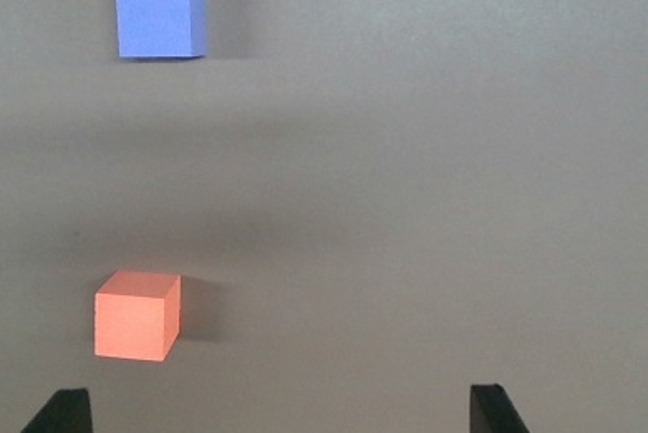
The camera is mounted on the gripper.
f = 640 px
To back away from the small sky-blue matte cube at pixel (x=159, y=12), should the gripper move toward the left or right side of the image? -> Right
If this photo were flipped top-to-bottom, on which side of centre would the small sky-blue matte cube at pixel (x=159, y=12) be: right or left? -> Left
